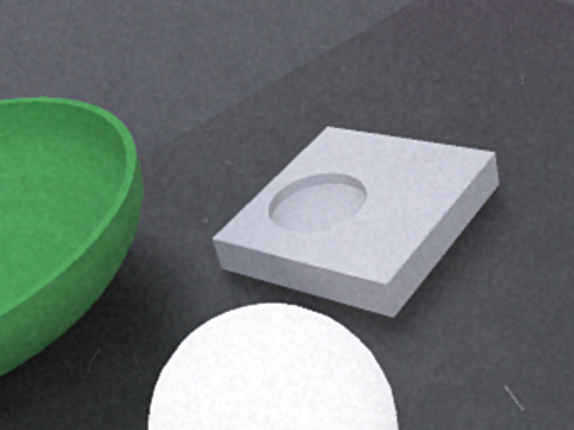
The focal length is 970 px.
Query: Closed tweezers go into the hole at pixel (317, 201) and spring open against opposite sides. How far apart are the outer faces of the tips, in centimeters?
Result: 3.9
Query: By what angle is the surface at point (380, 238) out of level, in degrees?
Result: 0
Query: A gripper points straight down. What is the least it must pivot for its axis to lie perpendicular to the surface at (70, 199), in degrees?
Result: 32
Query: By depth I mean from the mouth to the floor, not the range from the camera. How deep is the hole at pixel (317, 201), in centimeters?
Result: 0.5
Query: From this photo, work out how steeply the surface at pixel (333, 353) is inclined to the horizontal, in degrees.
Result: 39
